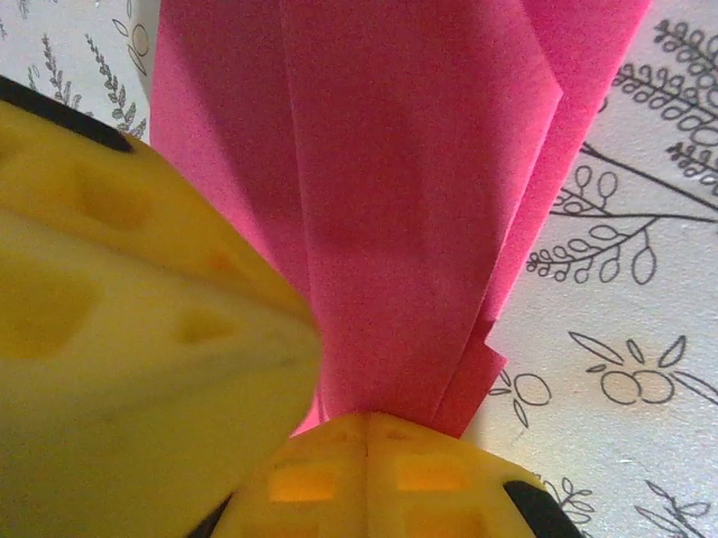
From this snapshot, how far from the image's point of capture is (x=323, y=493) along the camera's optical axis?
0.230 ft

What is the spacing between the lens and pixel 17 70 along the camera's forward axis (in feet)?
0.513

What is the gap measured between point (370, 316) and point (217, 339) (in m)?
0.046

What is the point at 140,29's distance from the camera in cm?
10.8

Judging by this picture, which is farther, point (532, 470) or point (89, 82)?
point (89, 82)

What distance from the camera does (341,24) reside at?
0.071 m

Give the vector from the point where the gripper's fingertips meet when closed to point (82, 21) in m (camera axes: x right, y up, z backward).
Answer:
(-0.081, 0.106, -0.030)

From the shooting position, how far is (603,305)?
2.41 inches

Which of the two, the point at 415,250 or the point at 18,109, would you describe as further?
the point at 415,250

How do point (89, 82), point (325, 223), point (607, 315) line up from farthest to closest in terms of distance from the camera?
point (89, 82) > point (325, 223) > point (607, 315)

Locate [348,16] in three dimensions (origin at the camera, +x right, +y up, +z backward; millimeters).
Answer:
(-2, 41, -70)

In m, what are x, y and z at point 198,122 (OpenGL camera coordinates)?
(-0.038, 0.033, -0.100)

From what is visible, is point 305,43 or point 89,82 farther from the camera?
point 89,82

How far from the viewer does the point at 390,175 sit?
0.072m

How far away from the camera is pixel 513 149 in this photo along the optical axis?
61 mm

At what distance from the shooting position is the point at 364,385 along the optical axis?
0.088 m

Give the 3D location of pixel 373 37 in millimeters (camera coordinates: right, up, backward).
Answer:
(2, 36, -68)

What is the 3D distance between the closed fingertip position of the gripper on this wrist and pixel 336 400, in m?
0.010

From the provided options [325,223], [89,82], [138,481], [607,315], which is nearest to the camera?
[138,481]

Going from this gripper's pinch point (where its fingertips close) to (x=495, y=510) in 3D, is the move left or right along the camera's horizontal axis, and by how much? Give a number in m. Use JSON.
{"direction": "right", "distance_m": 0.016}

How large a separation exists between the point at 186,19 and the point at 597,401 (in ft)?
0.353

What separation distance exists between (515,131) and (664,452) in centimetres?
5.0

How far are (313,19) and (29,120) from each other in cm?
4.6

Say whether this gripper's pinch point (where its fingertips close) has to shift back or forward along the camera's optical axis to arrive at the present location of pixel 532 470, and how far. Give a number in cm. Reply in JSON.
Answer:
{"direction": "back", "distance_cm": 2.0}

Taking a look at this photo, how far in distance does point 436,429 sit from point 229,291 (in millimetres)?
54

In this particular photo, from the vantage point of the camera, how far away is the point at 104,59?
0.399ft
